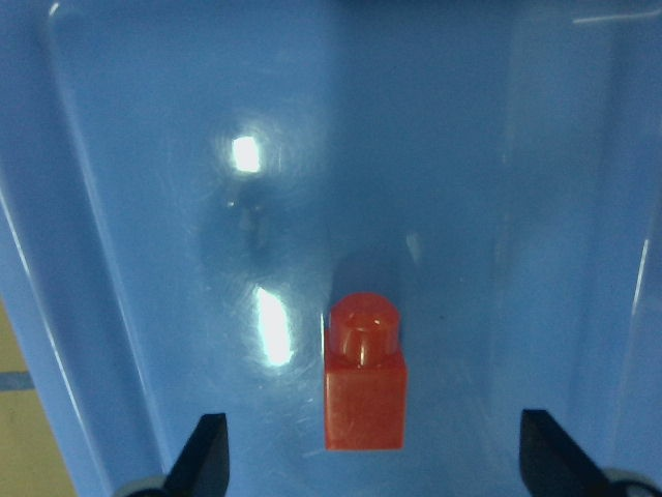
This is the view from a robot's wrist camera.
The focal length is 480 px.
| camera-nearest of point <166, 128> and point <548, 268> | point <166, 128> |
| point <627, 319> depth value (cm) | 20.5 |
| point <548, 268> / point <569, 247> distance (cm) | 1.1 |
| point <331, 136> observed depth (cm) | 17.3 |
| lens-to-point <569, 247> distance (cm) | 19.2 |
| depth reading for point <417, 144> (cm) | 17.5 |
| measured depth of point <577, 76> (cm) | 16.8 |
